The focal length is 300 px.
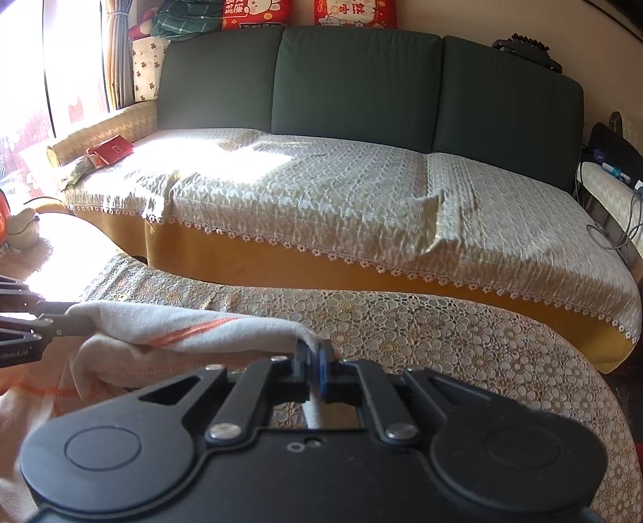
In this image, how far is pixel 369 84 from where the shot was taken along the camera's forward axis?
0.91 metres

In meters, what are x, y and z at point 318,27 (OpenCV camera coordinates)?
(0.011, -0.970, 0.873)

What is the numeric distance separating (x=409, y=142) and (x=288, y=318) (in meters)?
0.94

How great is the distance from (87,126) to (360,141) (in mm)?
1156

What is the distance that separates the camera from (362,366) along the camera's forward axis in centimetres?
9.3

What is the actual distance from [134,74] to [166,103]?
0.28m

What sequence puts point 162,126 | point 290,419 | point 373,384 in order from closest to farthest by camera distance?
1. point 373,384
2. point 290,419
3. point 162,126

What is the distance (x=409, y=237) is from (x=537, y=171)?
31.22 inches

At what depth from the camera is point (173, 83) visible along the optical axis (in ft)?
3.58

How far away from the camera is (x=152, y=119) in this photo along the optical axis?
3.856ft

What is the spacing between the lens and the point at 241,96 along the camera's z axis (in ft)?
3.49

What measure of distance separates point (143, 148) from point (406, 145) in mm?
1019

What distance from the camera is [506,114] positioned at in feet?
2.65

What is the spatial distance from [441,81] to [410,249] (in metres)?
0.76

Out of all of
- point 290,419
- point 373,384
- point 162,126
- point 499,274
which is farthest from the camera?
point 162,126

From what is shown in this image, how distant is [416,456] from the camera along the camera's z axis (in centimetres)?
4.9

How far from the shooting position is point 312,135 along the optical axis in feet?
3.49

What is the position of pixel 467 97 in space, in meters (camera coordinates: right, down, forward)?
(0.545, -0.639, 0.829)

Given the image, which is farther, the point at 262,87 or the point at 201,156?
the point at 262,87

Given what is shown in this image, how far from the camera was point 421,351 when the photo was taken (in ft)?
0.91

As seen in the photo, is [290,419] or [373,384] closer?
[373,384]

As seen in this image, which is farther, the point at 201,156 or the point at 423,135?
the point at 423,135

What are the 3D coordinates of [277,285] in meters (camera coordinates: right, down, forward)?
(-0.093, 0.023, 0.718)
